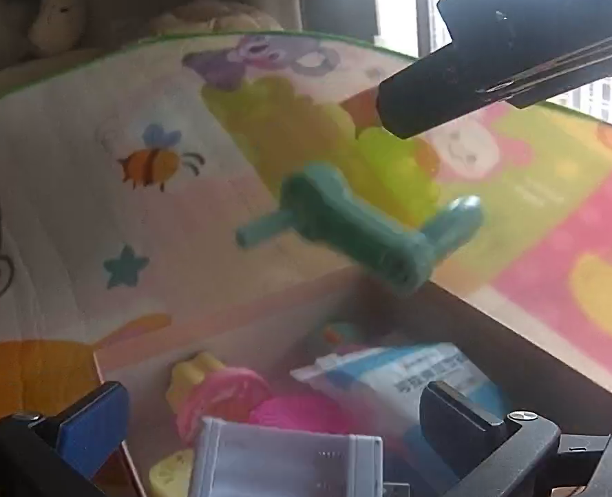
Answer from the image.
lens-to-surface at x=116, y=415 distance:
12.8 centimeters.
the open pink box at pixel x=536, y=356 depth estimate:
23.6 centimeters.
